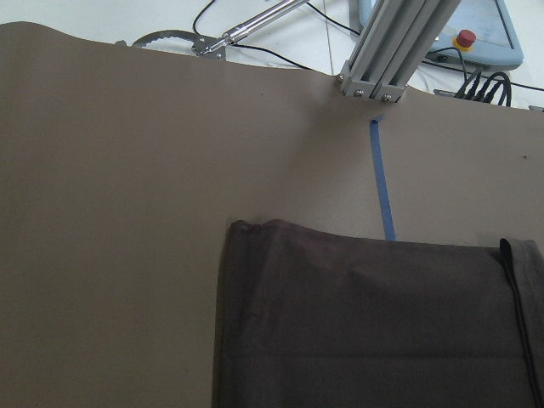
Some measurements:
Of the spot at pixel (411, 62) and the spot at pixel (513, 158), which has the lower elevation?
the spot at pixel (513, 158)
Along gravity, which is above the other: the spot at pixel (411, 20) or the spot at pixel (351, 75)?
the spot at pixel (411, 20)
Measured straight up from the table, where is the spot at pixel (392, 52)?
7 centimeters
